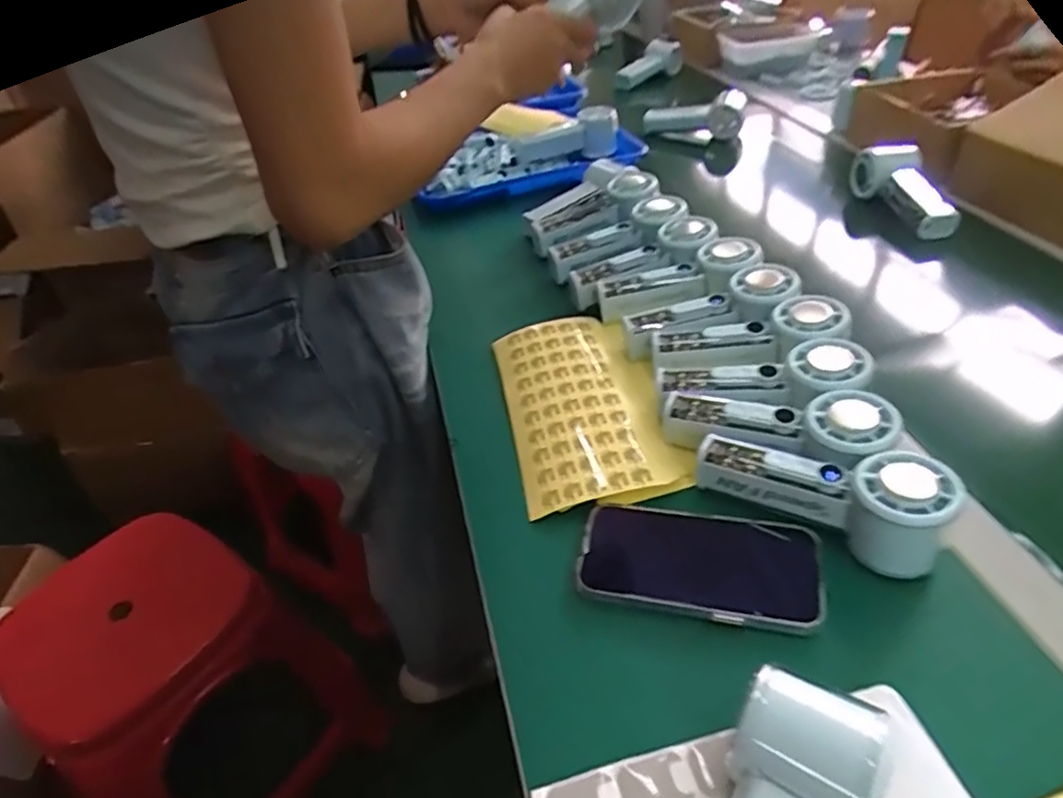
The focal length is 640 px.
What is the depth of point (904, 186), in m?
0.712
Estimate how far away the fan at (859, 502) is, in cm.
41.4
